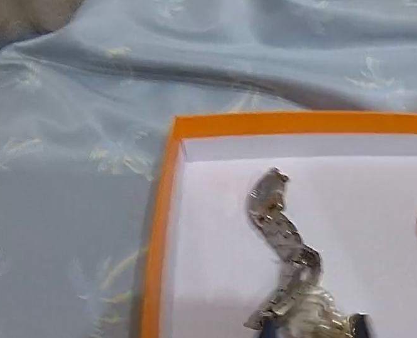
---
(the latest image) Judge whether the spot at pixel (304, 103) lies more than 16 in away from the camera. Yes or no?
No
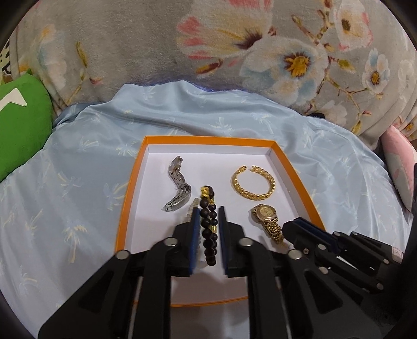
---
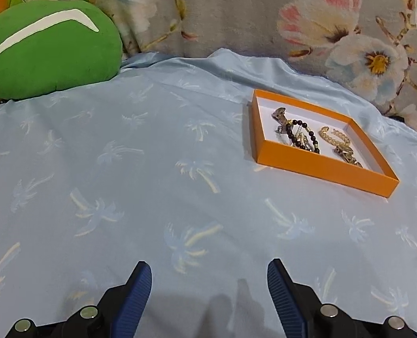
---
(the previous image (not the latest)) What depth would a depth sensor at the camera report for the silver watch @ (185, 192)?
7 in
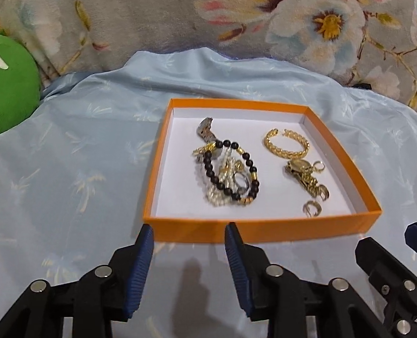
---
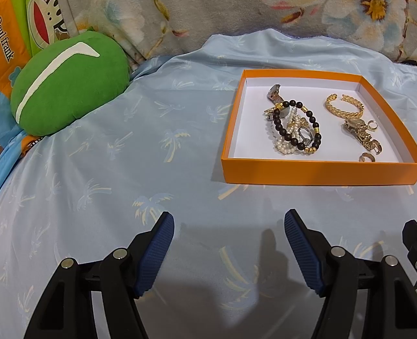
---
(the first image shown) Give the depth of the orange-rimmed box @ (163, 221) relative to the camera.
6 in
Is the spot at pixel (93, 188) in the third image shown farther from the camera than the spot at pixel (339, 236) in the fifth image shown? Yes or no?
Yes
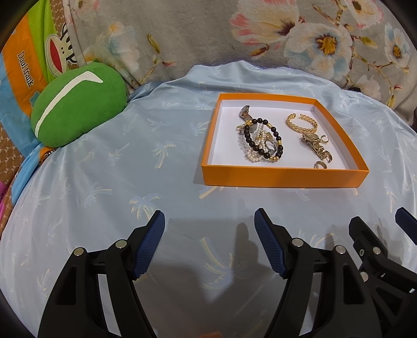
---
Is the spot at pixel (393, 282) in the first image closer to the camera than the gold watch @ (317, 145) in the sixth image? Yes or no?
Yes
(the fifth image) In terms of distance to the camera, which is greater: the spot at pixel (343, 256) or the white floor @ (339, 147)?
The white floor @ (339, 147)
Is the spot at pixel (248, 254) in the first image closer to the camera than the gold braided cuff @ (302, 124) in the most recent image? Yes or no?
Yes
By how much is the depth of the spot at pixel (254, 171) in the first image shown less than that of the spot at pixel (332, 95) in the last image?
2 in
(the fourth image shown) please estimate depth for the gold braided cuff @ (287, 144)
11 in
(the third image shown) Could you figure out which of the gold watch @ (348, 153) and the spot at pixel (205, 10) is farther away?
The spot at pixel (205, 10)
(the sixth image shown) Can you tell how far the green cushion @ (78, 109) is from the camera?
12 in
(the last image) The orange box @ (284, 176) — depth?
6 in
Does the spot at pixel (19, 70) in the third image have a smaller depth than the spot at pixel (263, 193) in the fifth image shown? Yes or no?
No
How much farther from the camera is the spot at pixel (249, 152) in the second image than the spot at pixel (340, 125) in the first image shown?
2 in
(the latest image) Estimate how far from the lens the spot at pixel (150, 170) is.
8 in
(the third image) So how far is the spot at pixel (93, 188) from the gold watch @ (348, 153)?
13 in
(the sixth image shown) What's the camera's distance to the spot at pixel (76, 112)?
12 in
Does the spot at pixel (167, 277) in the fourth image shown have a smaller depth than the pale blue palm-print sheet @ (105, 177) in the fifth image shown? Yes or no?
Yes
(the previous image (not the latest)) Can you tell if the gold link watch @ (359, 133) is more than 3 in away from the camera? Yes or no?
Yes
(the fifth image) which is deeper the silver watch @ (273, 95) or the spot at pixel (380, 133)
The silver watch @ (273, 95)
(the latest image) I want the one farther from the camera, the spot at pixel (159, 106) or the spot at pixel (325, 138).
The spot at pixel (159, 106)
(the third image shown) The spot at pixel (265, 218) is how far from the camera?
8 in
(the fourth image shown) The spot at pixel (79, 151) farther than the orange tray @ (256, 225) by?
3 in
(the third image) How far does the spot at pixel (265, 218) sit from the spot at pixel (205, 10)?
19 in
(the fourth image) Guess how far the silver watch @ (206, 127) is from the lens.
11 in
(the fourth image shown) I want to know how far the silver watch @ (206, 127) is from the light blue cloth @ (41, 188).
8 in
